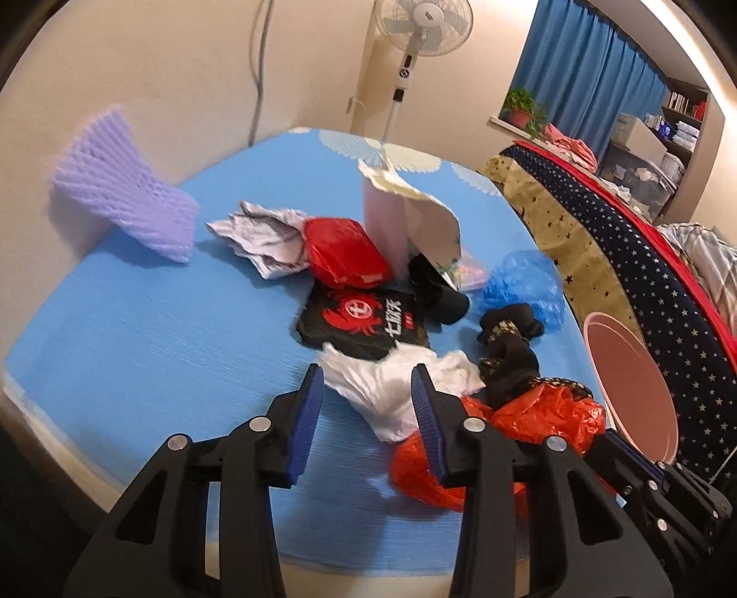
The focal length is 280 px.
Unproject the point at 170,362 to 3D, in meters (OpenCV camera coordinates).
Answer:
(-0.116, 0.036, 0.134)

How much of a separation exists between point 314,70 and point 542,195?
726mm

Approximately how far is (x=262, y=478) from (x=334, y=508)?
0.230 feet

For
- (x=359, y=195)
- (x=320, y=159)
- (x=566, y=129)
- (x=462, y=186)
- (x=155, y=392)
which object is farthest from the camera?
(x=566, y=129)

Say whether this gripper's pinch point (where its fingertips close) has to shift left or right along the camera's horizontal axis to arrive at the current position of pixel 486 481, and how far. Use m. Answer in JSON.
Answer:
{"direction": "right", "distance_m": 0.028}

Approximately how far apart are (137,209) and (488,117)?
172.8 cm

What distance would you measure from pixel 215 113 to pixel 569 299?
2.400 ft

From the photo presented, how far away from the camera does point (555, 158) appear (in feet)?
2.416

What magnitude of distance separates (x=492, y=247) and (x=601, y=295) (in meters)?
0.336

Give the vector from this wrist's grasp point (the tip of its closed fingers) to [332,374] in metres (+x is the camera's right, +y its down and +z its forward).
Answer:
(-0.018, 0.002, 0.007)

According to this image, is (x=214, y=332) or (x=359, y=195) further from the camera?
(x=359, y=195)

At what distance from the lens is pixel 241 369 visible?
146 millimetres

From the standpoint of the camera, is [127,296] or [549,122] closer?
[127,296]

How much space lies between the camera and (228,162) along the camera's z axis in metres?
0.317

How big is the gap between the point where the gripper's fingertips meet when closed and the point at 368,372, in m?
0.004

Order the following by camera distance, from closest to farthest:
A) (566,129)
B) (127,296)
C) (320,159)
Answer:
(127,296), (320,159), (566,129)

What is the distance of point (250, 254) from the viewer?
0.197 m

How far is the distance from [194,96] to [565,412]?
412 millimetres

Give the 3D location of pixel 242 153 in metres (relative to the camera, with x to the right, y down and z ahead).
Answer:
(-0.187, -0.218, 0.350)

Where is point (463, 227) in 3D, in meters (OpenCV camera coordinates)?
(0.125, -0.096, 0.351)

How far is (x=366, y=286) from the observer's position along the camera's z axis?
0.197 metres

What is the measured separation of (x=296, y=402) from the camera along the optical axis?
3.56 inches

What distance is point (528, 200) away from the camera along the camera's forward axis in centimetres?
77.7

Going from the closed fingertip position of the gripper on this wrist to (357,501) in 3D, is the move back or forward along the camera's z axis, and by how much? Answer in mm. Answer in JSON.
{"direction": "back", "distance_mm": 20}

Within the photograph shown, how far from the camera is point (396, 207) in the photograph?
16.7cm

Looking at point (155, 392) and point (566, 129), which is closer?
point (155, 392)

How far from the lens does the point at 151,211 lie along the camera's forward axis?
167 mm
